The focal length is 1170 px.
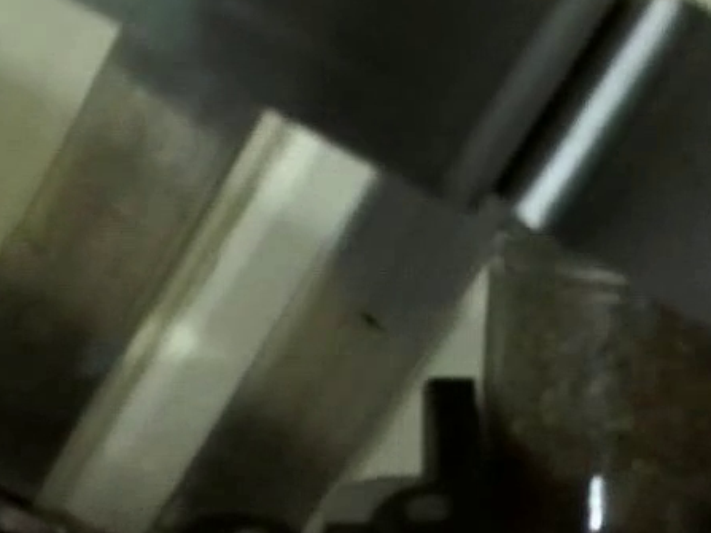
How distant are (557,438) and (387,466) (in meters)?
0.073

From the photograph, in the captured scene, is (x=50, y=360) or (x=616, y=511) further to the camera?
(x=50, y=360)

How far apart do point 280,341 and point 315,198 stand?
26 millimetres

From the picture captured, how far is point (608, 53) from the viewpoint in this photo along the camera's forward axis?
4.12 inches

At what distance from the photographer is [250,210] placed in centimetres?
19.2

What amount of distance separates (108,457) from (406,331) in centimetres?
5.6

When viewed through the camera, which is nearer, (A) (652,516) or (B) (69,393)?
(A) (652,516)

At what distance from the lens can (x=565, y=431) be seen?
0.142 metres

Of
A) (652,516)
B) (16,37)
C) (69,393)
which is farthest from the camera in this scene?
(69,393)

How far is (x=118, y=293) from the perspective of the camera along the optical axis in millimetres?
193

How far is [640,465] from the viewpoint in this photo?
0.459 ft

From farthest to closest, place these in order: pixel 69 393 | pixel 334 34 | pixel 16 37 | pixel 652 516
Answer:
pixel 69 393
pixel 16 37
pixel 652 516
pixel 334 34

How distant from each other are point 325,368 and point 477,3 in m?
0.112

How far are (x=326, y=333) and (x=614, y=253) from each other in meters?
0.096

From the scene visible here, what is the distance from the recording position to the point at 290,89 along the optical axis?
0.100 metres

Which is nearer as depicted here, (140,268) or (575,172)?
(575,172)

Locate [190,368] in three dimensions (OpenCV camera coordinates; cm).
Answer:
(-2.8, 1.8, 20.0)

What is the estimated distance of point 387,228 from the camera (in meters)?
0.194

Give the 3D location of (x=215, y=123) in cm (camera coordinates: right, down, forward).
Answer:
(-2.2, -2.2, 18.6)

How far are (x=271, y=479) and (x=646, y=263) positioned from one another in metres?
0.115

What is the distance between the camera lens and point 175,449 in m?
0.205

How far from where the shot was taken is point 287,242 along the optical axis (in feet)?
0.636

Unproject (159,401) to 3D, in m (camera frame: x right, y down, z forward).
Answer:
(-0.033, 0.023, 0.202)
